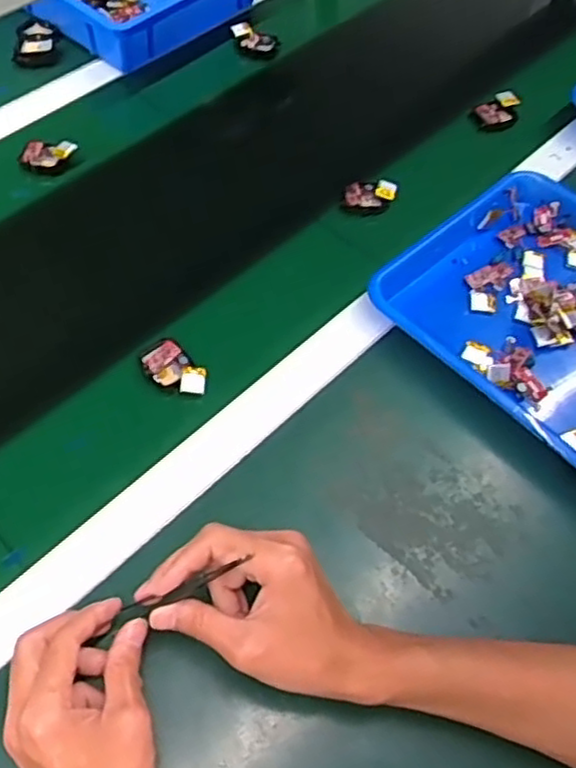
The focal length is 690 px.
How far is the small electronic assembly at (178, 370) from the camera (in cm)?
57.6
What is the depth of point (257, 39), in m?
0.837
